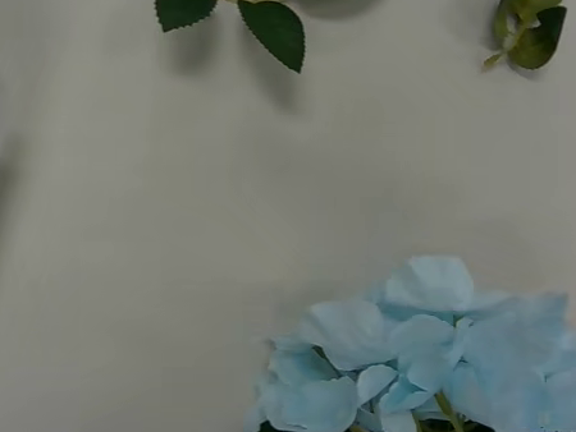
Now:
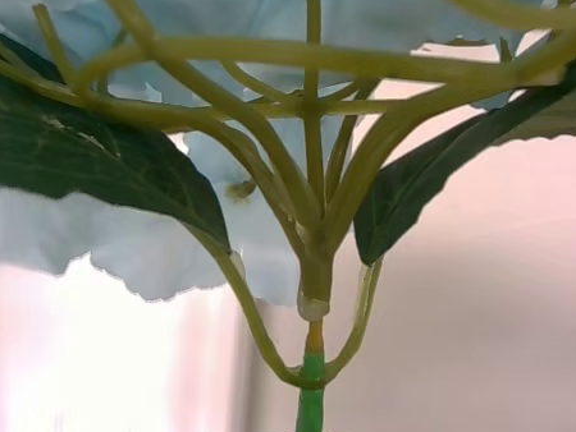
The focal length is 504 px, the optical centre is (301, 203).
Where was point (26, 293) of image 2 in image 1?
out of view
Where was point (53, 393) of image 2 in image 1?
out of view
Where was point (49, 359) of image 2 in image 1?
out of view
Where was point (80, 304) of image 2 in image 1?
out of view
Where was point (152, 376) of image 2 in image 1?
out of view
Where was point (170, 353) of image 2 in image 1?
out of view
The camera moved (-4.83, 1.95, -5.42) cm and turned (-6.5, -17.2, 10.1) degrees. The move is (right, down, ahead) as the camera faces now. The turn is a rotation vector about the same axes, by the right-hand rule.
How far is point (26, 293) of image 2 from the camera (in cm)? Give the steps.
Same point in image 1: out of view, so can't triangulate
Depth by eye ≈ 33.0 cm
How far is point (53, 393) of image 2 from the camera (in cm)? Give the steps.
Same point in image 1: out of view, so can't triangulate
Depth by eye ≈ 32.7 cm
